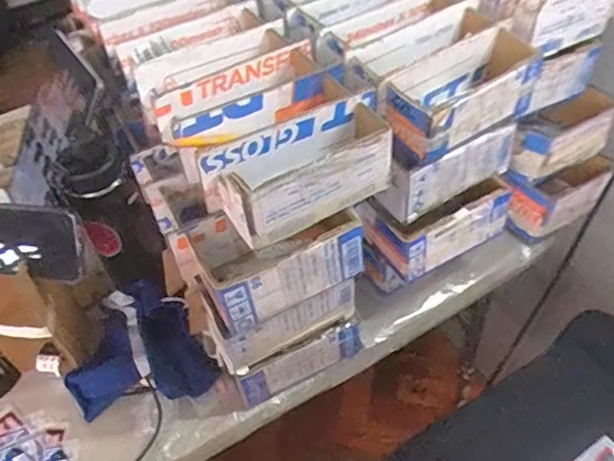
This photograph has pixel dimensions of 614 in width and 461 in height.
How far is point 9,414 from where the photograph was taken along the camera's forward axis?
70.4 centimetres

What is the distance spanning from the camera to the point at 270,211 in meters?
0.487

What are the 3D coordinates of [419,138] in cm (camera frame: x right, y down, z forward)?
(11.4, -9.3, 56.7)

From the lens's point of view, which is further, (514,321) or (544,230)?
(514,321)

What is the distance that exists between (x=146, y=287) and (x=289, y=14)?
374 mm

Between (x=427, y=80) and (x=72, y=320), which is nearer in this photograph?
(x=427, y=80)

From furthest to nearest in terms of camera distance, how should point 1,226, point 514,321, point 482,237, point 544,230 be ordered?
point 514,321, point 544,230, point 482,237, point 1,226

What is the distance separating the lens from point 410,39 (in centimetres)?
61.9

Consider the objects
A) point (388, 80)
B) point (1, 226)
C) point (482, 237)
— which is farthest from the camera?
point (482, 237)

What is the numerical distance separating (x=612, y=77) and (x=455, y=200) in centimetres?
29.0

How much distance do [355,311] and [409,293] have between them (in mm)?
143

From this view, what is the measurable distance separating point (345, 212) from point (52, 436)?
1.454 ft

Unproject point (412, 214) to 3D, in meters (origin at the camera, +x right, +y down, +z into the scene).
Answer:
(0.119, -0.018, 0.633)

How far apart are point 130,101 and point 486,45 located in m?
0.443

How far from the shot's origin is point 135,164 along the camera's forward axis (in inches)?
25.03

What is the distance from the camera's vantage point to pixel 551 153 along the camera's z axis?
2.368ft

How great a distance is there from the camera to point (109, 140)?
62.8 centimetres

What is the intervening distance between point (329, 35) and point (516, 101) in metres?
0.216

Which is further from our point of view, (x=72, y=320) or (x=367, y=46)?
(x=72, y=320)

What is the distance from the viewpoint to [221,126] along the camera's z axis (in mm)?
551

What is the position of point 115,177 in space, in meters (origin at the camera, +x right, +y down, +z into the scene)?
(-0.209, -0.058, 0.621)

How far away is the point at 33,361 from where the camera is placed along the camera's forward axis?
716 millimetres

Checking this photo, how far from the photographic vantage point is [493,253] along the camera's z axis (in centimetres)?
79.6
